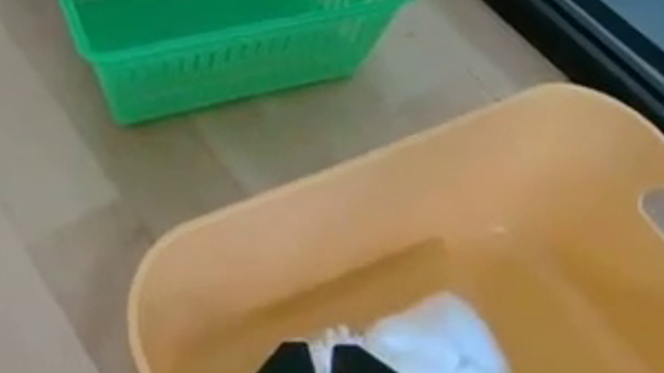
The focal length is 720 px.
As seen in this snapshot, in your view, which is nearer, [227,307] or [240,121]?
[227,307]

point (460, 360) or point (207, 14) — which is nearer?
point (460, 360)

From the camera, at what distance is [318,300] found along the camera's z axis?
0.954ft

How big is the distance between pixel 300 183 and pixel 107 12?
0.20 metres

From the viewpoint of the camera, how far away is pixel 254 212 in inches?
8.91

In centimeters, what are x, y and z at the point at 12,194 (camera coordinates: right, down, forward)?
(-13.7, 0.3, 29.8)

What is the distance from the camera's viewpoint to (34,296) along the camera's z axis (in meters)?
0.27

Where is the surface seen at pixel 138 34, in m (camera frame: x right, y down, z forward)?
(-0.099, -0.077, 0.367)

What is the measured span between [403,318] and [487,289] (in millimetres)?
56

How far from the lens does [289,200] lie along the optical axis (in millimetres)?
234

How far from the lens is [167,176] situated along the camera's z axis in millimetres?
320

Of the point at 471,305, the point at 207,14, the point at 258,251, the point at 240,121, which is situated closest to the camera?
the point at 258,251

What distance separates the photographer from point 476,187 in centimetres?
30.2

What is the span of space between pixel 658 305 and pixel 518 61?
0.17 meters

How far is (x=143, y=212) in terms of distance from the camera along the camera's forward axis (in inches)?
12.07

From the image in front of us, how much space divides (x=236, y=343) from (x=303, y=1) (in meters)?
0.21

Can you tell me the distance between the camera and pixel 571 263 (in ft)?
1.04

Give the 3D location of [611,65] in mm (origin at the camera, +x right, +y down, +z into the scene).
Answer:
(143, -61, 394)

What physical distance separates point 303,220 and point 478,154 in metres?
0.08

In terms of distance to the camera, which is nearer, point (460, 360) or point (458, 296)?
point (460, 360)

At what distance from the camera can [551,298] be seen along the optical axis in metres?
0.32

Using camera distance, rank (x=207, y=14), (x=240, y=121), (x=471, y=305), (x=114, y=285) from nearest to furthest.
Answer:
(x=114, y=285) < (x=471, y=305) < (x=240, y=121) < (x=207, y=14)

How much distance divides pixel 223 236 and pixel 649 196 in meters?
0.17
